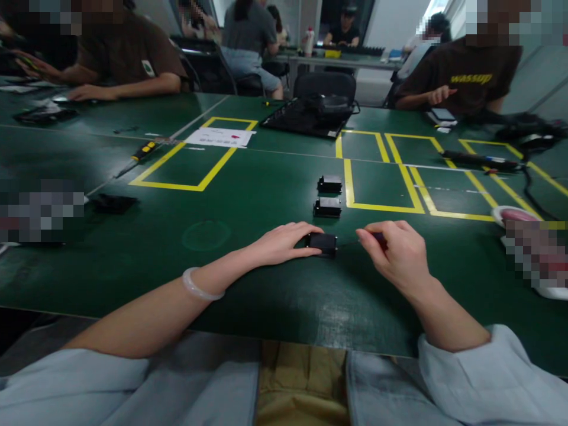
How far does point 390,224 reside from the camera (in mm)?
198

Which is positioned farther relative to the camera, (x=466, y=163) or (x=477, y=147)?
(x=477, y=147)

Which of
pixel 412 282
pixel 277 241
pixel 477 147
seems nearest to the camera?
pixel 412 282

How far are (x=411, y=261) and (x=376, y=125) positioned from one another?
1095mm

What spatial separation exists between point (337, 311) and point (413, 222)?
0.306 meters

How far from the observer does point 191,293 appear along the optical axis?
0.252 meters

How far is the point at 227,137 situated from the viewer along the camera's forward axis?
70.6cm

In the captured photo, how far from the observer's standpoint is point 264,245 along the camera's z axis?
0.967 ft

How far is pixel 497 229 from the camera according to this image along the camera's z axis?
1.284 feet

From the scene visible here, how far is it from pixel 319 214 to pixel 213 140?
54.6cm

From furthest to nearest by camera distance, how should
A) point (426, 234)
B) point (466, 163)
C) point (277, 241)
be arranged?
point (466, 163) → point (426, 234) → point (277, 241)

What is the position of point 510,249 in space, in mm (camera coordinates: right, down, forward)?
(434, 92, 322)

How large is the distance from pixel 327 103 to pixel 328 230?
763mm

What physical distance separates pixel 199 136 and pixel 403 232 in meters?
0.780

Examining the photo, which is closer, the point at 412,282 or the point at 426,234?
the point at 412,282

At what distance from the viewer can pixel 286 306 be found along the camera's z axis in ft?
0.922

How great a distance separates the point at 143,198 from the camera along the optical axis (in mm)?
475

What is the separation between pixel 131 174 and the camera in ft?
1.786

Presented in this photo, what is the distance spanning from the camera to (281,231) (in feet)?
1.055

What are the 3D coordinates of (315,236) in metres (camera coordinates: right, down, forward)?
(0.059, 0.057, 0.337)

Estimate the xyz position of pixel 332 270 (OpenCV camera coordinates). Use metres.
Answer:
(0.087, 0.136, 0.326)

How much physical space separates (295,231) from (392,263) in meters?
0.161
